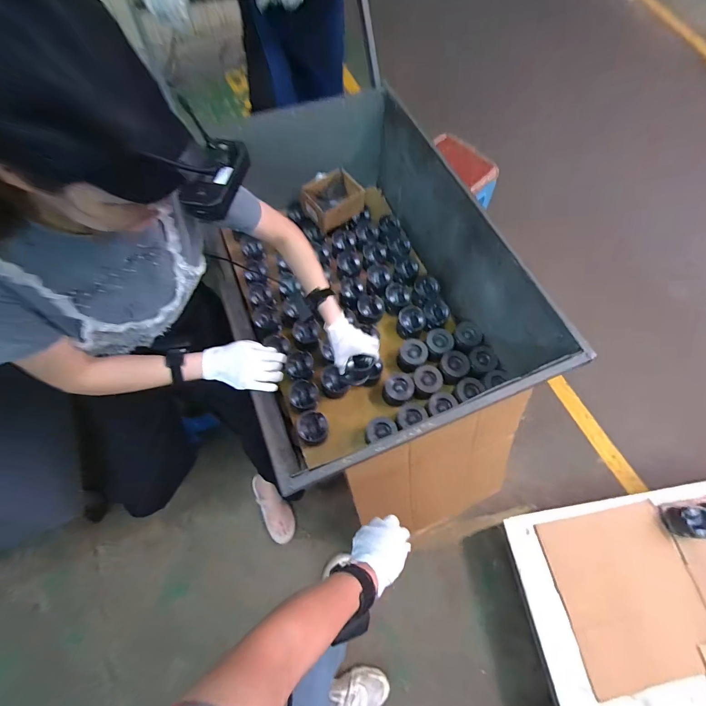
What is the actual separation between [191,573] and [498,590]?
1.079m

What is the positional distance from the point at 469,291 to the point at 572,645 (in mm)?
1041

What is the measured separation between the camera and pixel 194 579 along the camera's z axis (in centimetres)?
126.6

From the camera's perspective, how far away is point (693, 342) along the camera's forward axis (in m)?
1.560

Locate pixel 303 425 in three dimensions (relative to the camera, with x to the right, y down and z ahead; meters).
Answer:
(-0.143, 0.210, 1.002)

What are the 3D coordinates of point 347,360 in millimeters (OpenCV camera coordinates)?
(-13, 17, 850)

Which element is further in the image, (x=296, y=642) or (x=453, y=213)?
(x=453, y=213)

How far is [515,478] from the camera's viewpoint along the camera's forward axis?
1393mm

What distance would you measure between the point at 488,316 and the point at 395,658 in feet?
3.561

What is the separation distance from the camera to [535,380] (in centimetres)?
76.1

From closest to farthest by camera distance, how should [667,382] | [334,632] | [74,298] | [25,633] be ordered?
[334,632] → [74,298] → [25,633] → [667,382]

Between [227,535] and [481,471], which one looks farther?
[227,535]

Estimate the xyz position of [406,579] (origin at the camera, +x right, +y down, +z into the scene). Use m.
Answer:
(0.174, 0.735, 1.121)

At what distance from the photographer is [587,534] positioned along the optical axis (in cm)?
105.1

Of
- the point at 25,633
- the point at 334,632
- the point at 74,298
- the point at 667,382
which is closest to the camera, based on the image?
the point at 334,632

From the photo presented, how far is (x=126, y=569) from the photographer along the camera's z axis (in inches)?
46.08

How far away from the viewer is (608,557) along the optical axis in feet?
3.394

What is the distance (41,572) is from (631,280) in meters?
2.551

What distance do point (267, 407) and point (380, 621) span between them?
0.829 m

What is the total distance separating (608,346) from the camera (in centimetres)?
167.0

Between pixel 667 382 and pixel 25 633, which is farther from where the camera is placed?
pixel 667 382

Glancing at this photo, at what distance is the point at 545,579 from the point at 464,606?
0.286 metres

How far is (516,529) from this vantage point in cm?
106.2
